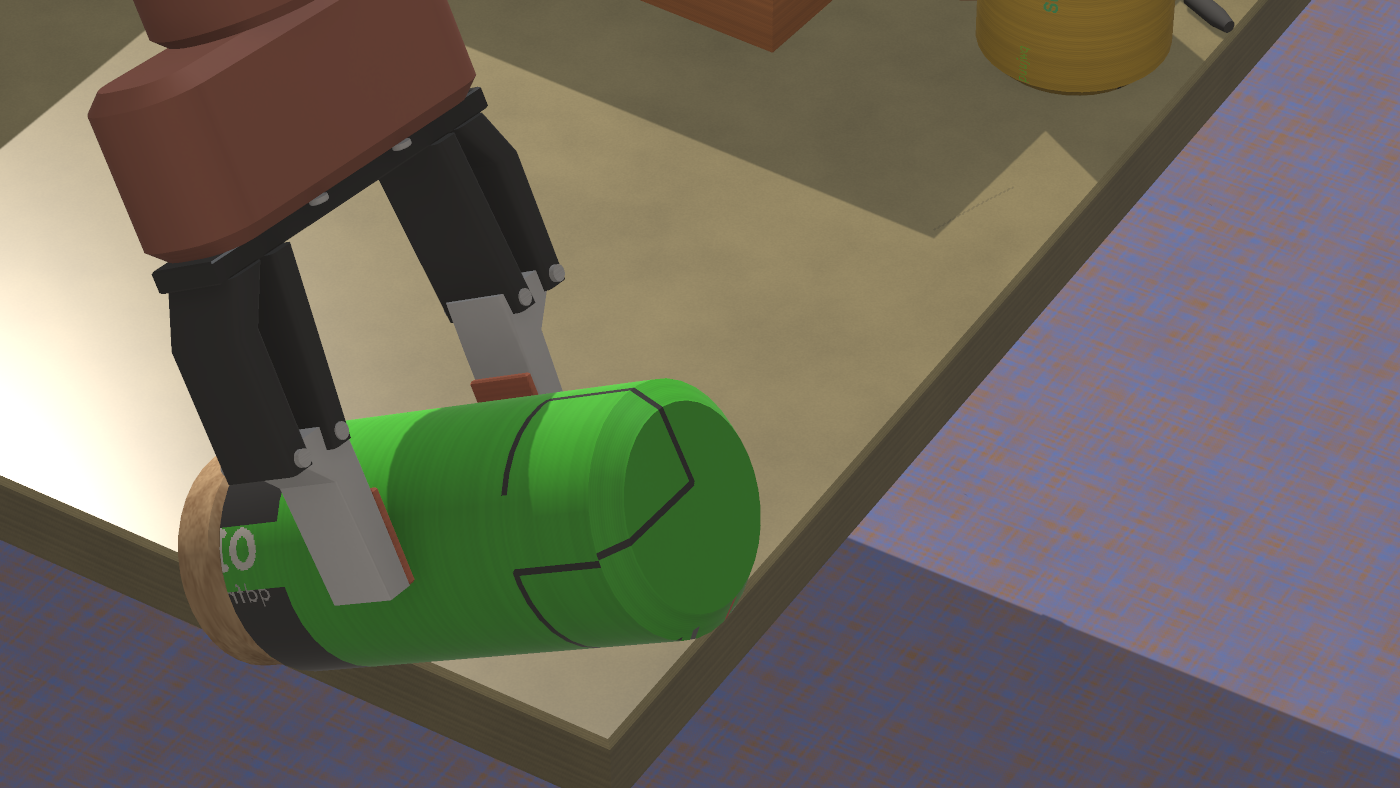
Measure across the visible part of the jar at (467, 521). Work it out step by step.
Physical span ≈ 6.3 cm
Endpoints: (453, 406), (485, 656)
Span in pixels = √((485 - 453)² + (656 - 406)²) = 252 px
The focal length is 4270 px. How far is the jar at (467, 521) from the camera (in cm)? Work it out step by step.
Depth = focal length × physical span / span in pixels = 4270 × 6.3 / 252 = 106.8 cm
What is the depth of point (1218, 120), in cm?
272.7
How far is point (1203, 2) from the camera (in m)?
1.563
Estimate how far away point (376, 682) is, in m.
1.331
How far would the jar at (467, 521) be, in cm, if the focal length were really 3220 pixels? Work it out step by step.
Depth = focal length × physical span / span in pixels = 3220 × 6.3 / 252 = 80.5 cm
